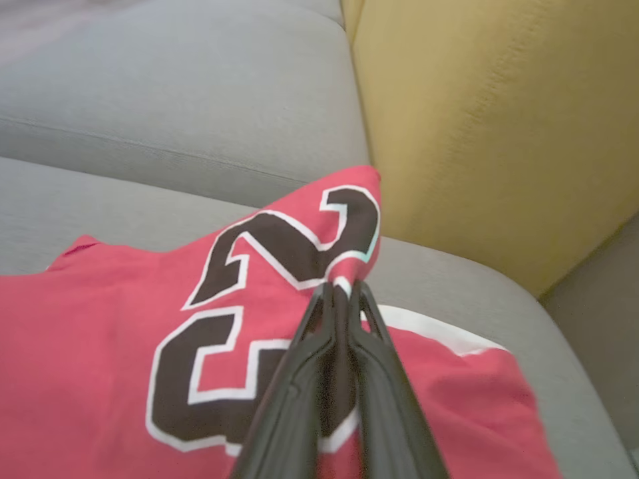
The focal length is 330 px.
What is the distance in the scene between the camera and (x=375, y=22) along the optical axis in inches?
38.10

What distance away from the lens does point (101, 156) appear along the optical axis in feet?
1.338

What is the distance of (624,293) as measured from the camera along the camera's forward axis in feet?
1.401

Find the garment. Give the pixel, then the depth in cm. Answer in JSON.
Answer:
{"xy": [76, 345], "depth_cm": 15.4}

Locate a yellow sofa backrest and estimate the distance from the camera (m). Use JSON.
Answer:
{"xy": [508, 120], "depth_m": 0.356}

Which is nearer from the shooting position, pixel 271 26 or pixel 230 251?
pixel 230 251

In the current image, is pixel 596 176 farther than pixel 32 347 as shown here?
Yes

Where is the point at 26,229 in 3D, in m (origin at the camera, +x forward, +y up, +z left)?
(0.234, 0.007, 0.203)

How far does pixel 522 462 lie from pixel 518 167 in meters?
0.332

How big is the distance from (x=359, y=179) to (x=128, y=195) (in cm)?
24.1

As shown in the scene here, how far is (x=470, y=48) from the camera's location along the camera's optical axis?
0.382 metres

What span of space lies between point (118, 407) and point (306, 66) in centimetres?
78.4

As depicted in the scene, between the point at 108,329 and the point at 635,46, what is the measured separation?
47.2cm

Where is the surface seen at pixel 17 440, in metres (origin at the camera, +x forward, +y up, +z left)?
(0.128, -0.082, 0.124)

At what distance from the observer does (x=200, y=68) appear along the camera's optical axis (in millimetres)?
591

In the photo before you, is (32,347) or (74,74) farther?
(74,74)

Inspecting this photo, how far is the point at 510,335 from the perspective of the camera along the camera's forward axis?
0.268m

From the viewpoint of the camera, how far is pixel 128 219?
267 mm

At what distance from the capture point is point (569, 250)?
44.7cm
